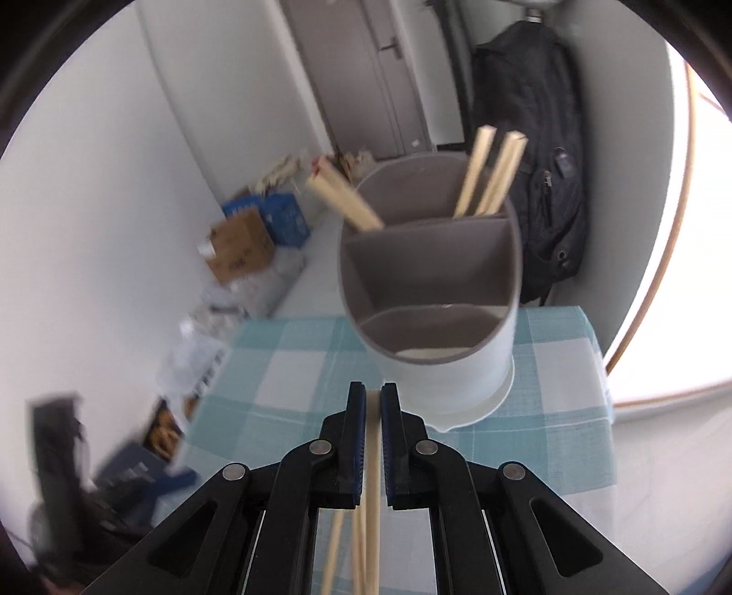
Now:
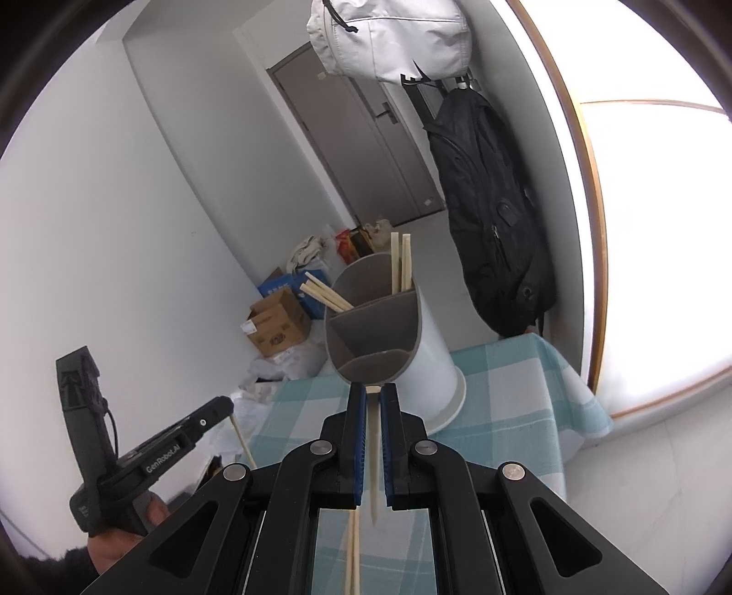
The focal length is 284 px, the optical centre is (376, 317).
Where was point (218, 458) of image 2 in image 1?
[166, 401]
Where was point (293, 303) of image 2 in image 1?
[259, 227]
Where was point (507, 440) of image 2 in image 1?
[564, 440]
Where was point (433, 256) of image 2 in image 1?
hidden
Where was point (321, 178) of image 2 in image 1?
[306, 101]
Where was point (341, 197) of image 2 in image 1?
[324, 123]
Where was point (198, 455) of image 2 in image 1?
[142, 393]
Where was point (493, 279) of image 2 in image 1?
[524, 232]
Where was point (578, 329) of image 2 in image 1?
[613, 312]
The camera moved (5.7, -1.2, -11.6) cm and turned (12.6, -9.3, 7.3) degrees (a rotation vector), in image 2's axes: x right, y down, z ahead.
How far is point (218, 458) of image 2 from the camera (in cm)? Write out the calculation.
Same point in image 1: (166, 401)
Lens distortion: too large to triangulate
Estimated depth ≈ 88.4 cm
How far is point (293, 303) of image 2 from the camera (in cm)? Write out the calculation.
Same point in image 1: (259, 227)
Lens distortion: too large to triangulate
Estimated depth ≈ 128.6 cm
